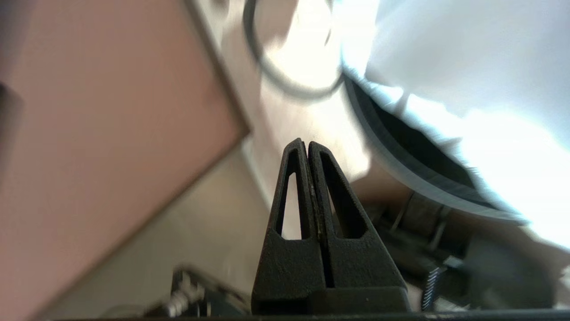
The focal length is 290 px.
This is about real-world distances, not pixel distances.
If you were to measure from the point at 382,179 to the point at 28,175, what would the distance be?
2.215 feet

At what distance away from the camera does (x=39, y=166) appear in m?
0.478

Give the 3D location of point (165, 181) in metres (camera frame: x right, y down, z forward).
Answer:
(-0.275, 0.044, 0.655)

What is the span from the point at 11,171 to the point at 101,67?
225 mm

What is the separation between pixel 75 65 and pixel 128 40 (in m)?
0.107

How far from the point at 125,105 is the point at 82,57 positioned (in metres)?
0.106

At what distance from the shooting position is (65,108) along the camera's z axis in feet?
1.612

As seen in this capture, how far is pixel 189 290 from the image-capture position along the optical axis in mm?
529

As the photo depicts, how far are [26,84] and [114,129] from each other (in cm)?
14.4

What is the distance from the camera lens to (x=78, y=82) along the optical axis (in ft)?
1.634

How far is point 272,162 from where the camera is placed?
87.2 cm

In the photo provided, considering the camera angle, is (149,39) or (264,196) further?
(264,196)

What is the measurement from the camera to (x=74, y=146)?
1.679 feet

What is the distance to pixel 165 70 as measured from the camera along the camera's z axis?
24.08 inches

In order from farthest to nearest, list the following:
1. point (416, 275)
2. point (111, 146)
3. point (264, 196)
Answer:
point (264, 196) > point (111, 146) > point (416, 275)

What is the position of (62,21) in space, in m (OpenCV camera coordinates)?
(-0.368, -0.231, 0.465)

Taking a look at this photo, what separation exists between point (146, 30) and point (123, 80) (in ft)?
0.366

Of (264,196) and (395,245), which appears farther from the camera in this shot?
(264,196)

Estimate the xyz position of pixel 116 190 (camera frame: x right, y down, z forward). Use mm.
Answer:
(-345, 57, 578)

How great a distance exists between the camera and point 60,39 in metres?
0.468

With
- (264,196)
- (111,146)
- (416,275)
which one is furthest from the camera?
(264,196)

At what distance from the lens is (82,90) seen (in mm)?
504
